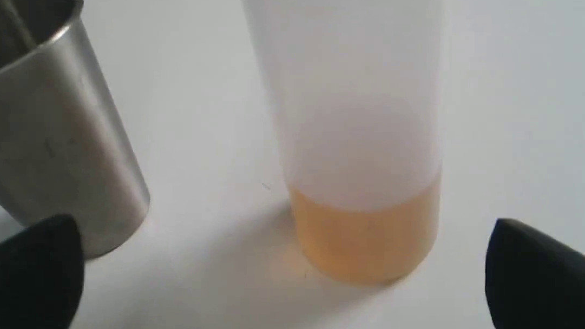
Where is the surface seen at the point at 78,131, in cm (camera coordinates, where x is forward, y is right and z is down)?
(19.5, -8.7, -1.4)

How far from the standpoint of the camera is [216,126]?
309mm

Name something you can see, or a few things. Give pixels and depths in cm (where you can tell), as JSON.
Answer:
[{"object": "cup", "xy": [40, 129], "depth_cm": 18.2}, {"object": "bottle", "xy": [360, 129]}]

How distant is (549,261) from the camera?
0.318 ft

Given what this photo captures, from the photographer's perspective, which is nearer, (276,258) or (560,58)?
(276,258)

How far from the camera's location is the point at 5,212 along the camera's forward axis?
0.898 ft

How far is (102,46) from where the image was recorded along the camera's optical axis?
0.40 m

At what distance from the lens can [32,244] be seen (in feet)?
0.32

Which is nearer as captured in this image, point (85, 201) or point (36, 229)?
point (36, 229)

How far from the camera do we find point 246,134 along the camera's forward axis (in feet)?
0.99

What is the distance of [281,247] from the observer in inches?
9.43

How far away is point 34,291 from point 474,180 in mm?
219

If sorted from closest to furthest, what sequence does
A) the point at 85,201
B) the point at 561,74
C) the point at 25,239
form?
the point at 25,239 → the point at 85,201 → the point at 561,74

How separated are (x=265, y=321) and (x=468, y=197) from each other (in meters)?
0.12

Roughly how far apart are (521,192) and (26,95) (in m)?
0.23

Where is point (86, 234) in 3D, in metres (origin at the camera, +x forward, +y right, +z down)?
(0.232, -0.099, 0.033)

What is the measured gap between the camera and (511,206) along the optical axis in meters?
0.25

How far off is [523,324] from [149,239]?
189 mm
